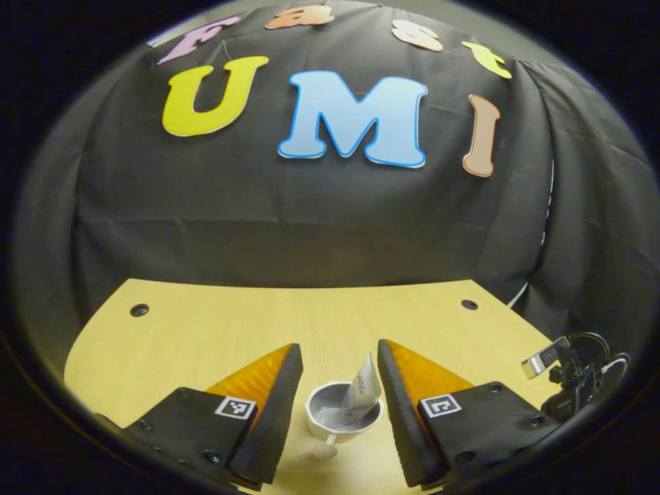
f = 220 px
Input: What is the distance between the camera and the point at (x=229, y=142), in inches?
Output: ~19.3 in
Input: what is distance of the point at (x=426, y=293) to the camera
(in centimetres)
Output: ~58.6 cm
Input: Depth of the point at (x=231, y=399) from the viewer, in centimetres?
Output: ~6.6 cm
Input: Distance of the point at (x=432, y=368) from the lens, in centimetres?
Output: ~9.5 cm
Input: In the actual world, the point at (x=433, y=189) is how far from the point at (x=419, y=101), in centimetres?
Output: ~33.0 cm
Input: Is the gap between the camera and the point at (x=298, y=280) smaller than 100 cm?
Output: Yes
